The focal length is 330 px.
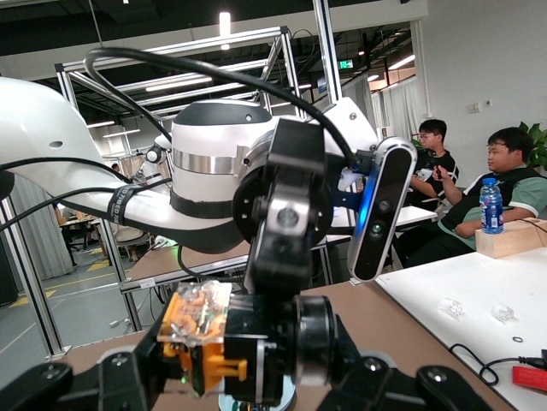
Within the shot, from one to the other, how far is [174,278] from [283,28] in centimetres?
151.3

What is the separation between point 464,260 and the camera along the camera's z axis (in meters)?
1.317

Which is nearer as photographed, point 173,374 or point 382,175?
point 173,374

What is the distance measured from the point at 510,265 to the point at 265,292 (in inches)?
54.55

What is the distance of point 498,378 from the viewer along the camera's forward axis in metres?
0.714

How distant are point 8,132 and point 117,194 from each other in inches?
4.67

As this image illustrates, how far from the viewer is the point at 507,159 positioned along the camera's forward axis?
6.572 feet

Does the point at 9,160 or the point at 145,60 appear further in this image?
the point at 9,160

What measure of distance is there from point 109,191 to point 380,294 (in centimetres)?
103.0

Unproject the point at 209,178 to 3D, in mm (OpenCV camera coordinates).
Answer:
(-66, -29, 332)

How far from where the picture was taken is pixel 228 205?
34.9 centimetres

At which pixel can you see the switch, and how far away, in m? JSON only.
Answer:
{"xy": [239, 342], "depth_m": 0.114}

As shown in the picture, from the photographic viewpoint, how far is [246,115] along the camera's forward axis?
32.5 cm

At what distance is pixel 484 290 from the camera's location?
1.074m

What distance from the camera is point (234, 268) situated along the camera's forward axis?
1919 millimetres

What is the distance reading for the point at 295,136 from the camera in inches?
7.95

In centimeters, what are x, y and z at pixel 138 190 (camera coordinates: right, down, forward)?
(-16.2, -1.9, 39.0)

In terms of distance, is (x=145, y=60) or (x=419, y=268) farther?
(x=419, y=268)
